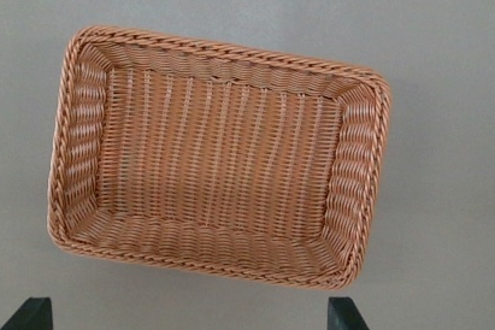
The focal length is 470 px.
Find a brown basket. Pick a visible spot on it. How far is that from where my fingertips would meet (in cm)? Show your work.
Where the fingertips would meet: pixel (191, 308), depth ≈ 16.4 cm
Brown basket: pixel (210, 157), depth ≈ 56.2 cm
Ahead = object depth − fingertip depth = 56.2 − 16.4 = 39.8 cm
Right of the fingertips ≈ -0.2 cm
Down from the fingertips ≈ -3.2 cm
Total distance = √(ahead² + right² + down²) = √(39.8² + (-0.2)² + (-3.2)²) = 39.9 cm
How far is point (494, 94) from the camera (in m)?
0.560
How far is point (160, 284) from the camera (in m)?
0.579
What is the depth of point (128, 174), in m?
0.566
